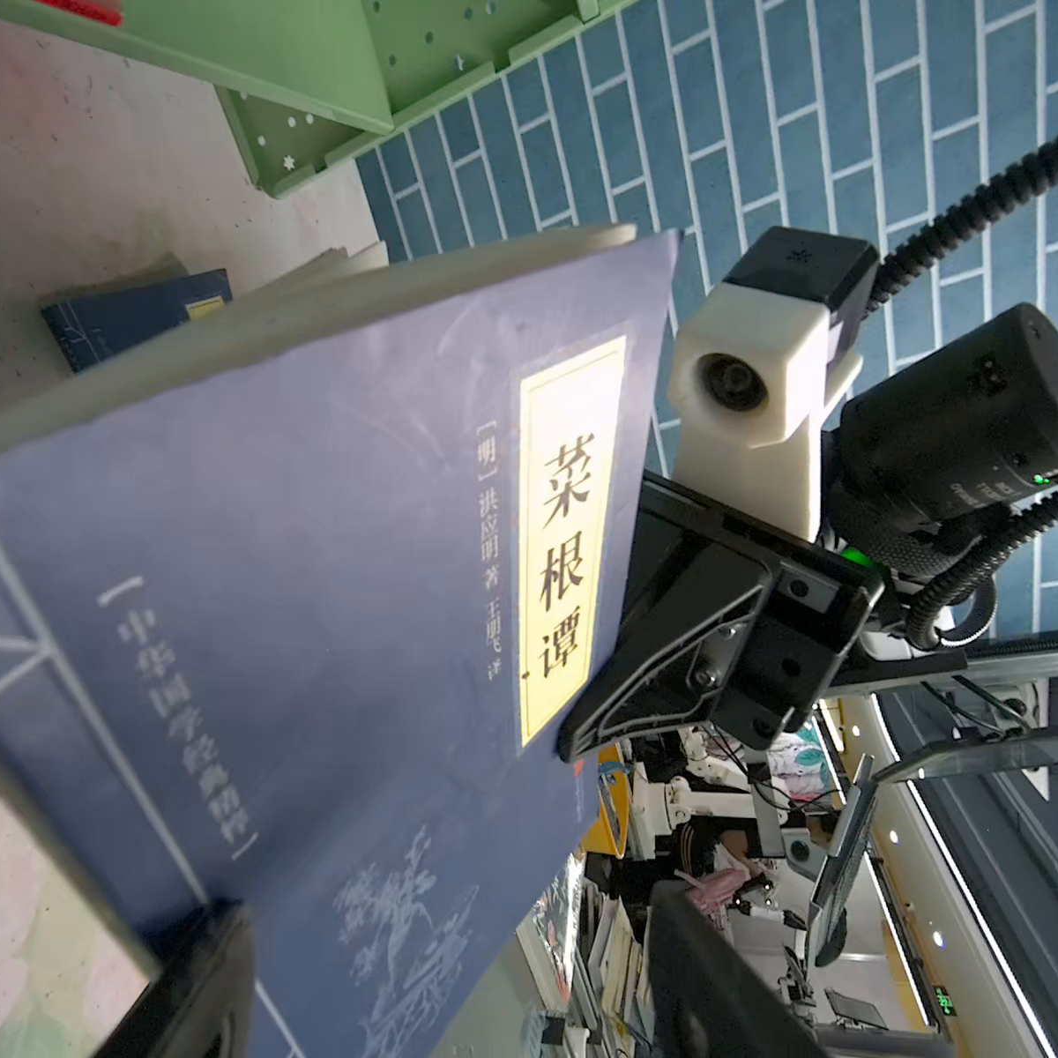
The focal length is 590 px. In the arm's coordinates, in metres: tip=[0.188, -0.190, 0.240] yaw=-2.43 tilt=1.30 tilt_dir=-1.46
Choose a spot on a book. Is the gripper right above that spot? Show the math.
Book: pixel (247, 585)
Spot straight below the gripper: (316, 922)
Error right in the image ≈ -0.047 m
Error up in the image ≈ 0.036 m
Image right, in the arm's axes = (cos(yaw), sin(yaw)) = (cos(-2.43), sin(-2.43)) = (-0.757, -0.653)
Image up, in the arm's axes = (-sin(yaw), cos(yaw)) = (0.653, -0.757)
Move = error right × image right + error up × image up = -0.047 × (-0.757, -0.653) + 0.036 × (0.653, -0.757) = (0.059, 0.003) m
Goal = tip + move = (0.188, -0.190) + (0.059, 0.003) = (0.247, -0.187) m
Distance to move = √(0.059² + 0.003²) = 0.059 m
Lined up (within 0.02 m)? 0.059 ≥ 0.02, so no
